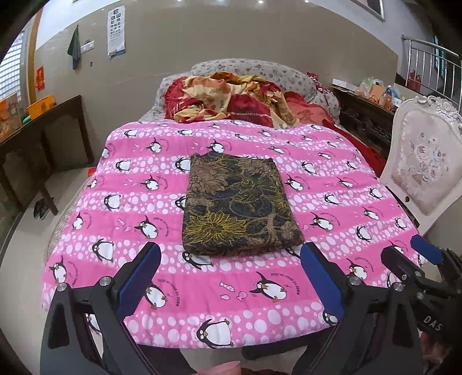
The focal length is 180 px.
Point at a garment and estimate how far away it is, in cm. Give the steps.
Location: (238, 211)
Endpoints: (185, 203), (288, 203)
Apparent size = 288 - 185 = 103 px
Real size ≈ 20.9 cm
Distance from the camera = focal length × real size / apparent size = 180 × 20.9 / 103 = 36.5 cm
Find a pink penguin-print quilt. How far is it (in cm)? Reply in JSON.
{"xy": [198, 301], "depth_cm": 23.2}
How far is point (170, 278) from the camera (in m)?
0.259
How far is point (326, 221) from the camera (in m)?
0.365
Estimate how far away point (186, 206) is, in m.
0.349
